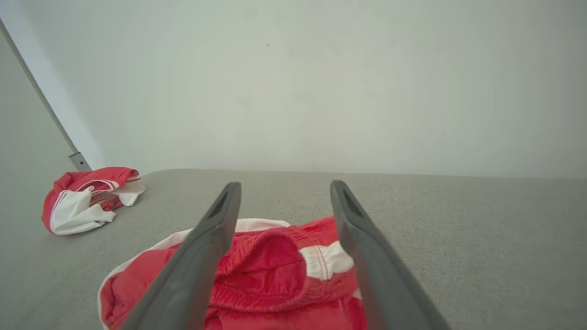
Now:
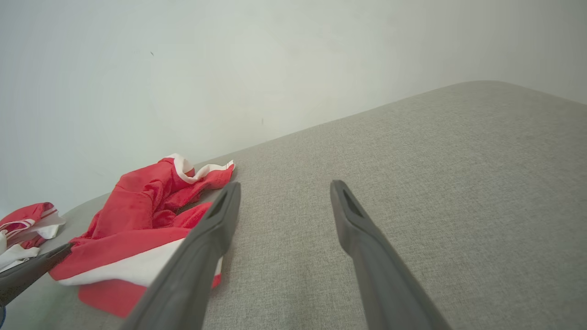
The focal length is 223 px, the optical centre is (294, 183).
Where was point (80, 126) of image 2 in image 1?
[182, 97]
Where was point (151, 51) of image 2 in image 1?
[269, 42]
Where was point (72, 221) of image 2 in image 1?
[151, 192]
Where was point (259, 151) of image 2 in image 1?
[360, 192]
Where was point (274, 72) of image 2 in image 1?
[396, 96]
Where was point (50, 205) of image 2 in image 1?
[136, 173]
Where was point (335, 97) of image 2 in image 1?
[459, 143]
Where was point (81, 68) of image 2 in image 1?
[199, 44]
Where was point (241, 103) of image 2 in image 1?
[344, 119]
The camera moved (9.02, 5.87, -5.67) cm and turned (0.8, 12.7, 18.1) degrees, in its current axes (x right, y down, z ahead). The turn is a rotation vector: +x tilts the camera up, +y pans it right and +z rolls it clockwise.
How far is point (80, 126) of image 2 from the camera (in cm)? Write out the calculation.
In image 1: (182, 97)
Lens distortion: too large to triangulate
Estimated depth: about 63.5 cm
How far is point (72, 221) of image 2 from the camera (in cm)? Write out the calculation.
In image 1: (151, 192)
Lens distortion: too large to triangulate
Estimated depth: about 45.8 cm
